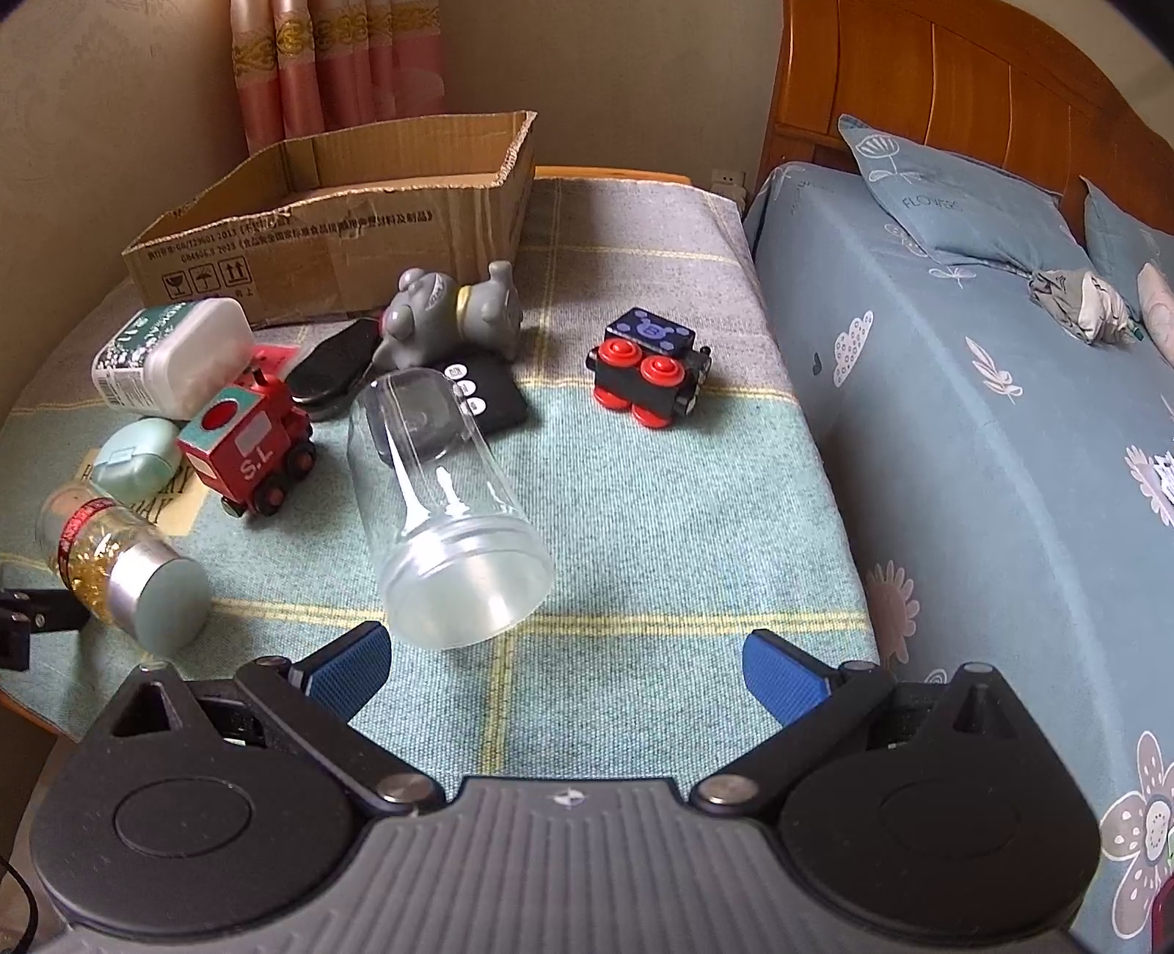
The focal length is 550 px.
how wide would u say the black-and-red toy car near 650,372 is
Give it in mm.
49
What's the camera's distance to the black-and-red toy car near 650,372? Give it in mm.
228
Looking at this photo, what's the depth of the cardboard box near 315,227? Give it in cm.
24.5
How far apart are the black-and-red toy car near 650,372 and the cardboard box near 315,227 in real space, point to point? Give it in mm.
196
